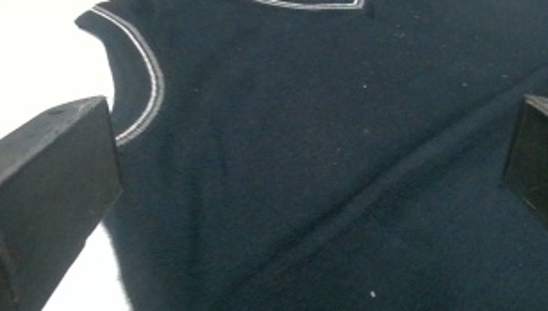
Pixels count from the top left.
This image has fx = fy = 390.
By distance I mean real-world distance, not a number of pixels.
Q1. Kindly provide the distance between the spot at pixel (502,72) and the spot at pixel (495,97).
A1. It comes to 3.2 cm.

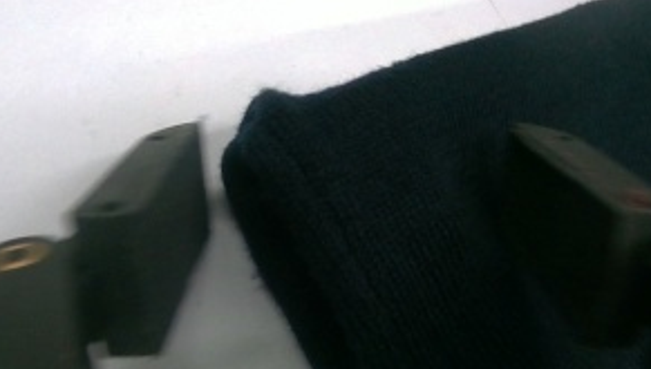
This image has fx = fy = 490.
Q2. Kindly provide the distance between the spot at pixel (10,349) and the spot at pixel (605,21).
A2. It comes to 16.1 cm.

